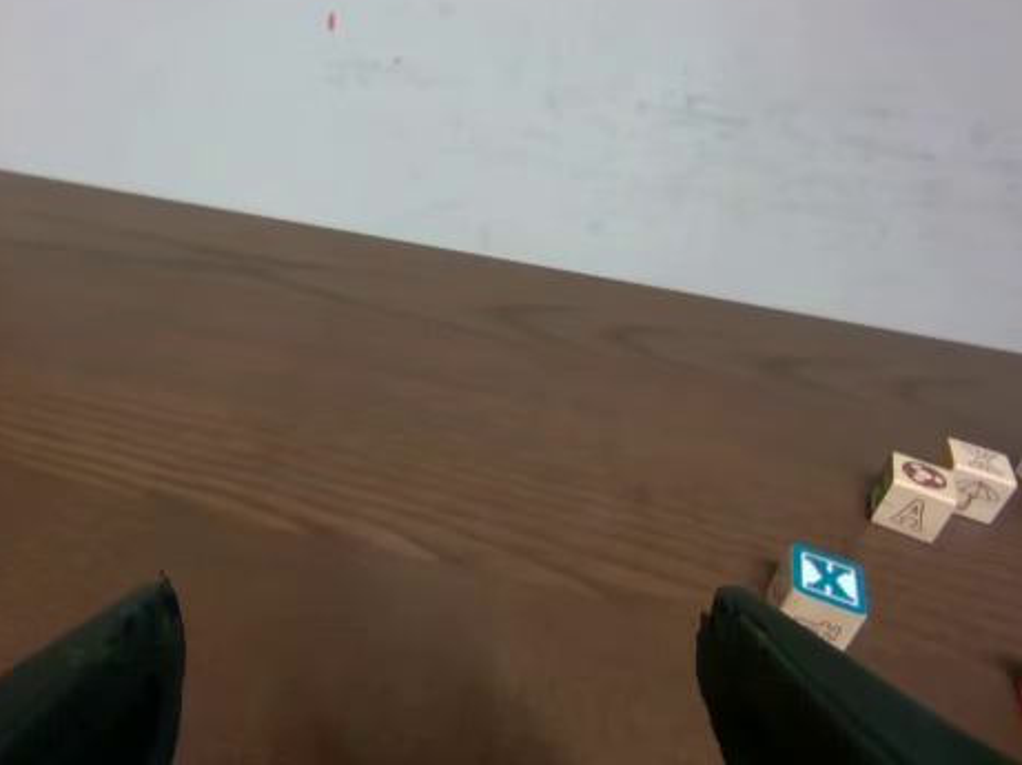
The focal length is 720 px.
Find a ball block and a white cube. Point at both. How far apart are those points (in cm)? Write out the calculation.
Ball block: pixel (914, 500), depth ≈ 36.3 cm
White cube: pixel (983, 473), depth ≈ 37.8 cm
Offset across the image ≈ 4.8 cm
Depth offset = 37.8 − 36.3 = 1.5 cm
Distance = √(offset across the image² + depth offset²) = √(4.8² + 1.5²) = 5.0 cm
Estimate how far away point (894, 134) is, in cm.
51.2
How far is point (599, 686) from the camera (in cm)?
27.8
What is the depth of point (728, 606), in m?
0.091
